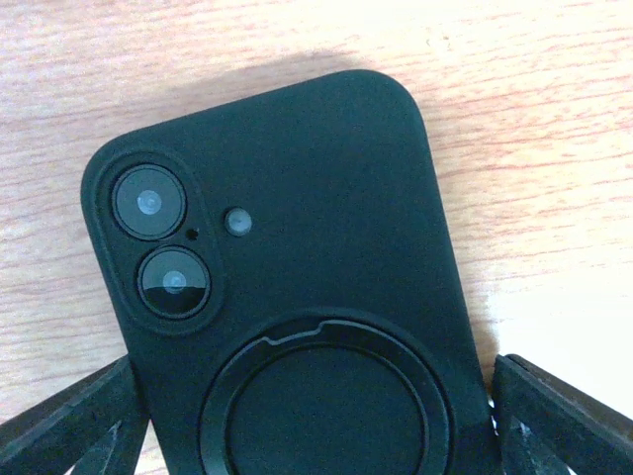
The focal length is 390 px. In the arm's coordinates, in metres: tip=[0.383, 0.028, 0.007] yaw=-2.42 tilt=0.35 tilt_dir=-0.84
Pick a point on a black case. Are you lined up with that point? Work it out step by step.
Black case: at (326, 358)
Spot straight below the gripper: (318, 380)
Error right in the image ≈ 0.001 m
Error up in the image ≈ 0.011 m
Image right, in the arm's axes = (cos(yaw), sin(yaw)) = (cos(-2.42), sin(-2.42)) = (-0.751, -0.661)
Image up, in the arm's axes = (-sin(yaw), cos(yaw)) = (0.661, -0.751)
Move = error right × image right + error up × image up = 0.001 × (-0.751, -0.661) + 0.011 × (0.661, -0.751) = (0.007, -0.009) m
New position = tip + move = (0.383, 0.028) + (0.007, -0.009) = (0.390, 0.019) m
Distance to move = √(0.007² + (-0.009)²) = 0.011 m
Lined up (within 0.02 m)? 0.011 < 0.02, so yes
